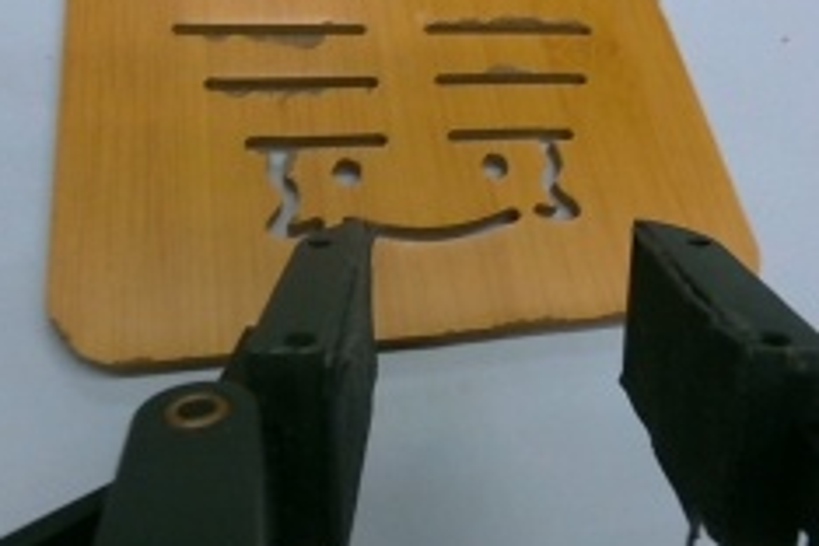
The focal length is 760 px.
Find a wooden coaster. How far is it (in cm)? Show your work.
Position in the image: (372, 47)
Edges: (64, 98), (694, 98)
Size in the image = 694 - 64 = 630 px
True size: about 13.9 cm
Distance from the camera = focal length * true size / size in the image = 760 * 13.9 / 630 = 16.8 cm
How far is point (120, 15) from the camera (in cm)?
16.2
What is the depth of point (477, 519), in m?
0.130
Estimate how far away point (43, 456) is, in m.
0.122
